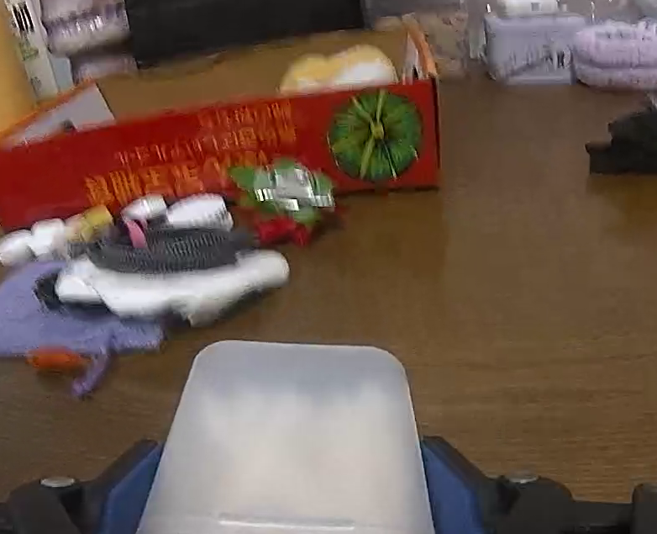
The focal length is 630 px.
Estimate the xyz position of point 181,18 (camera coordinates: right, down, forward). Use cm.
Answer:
(-15.7, -27.5, 63.8)

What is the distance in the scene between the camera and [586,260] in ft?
0.966

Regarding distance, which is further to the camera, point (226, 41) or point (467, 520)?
point (226, 41)

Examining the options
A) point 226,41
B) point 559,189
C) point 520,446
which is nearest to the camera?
point 520,446

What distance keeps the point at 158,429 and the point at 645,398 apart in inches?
7.39

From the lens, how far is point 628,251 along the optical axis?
0.295 meters

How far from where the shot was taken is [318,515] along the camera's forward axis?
9.4cm

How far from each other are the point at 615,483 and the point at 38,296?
288 mm

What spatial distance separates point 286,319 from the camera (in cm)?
28.7

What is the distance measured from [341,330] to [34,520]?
0.669ft

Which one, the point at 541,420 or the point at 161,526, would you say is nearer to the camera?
the point at 161,526

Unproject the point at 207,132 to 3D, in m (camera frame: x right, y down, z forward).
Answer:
(-0.073, -0.083, 0.375)

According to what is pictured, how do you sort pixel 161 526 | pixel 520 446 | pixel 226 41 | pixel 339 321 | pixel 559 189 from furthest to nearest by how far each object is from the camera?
pixel 226 41 → pixel 559 189 → pixel 339 321 → pixel 520 446 → pixel 161 526

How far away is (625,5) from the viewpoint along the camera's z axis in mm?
600

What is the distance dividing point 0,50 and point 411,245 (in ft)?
1.319

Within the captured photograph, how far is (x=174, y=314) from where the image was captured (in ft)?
0.929

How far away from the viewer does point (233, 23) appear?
632mm

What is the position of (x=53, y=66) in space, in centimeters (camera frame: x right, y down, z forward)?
(-33.2, -24.9, 68.7)

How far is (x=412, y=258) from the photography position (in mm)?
318

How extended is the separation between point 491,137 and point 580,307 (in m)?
0.225

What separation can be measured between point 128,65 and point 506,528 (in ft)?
2.366

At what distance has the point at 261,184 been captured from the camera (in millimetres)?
347
